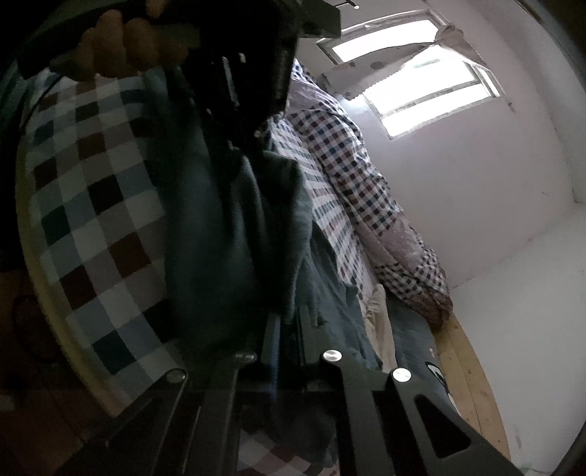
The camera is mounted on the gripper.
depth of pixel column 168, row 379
~0.063 meters
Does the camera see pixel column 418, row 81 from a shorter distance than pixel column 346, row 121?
no
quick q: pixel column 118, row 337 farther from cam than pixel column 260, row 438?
no
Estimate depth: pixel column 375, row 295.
~0.606 meters
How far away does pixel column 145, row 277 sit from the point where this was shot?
~0.121 meters
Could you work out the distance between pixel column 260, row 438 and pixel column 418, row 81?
~1.964 meters
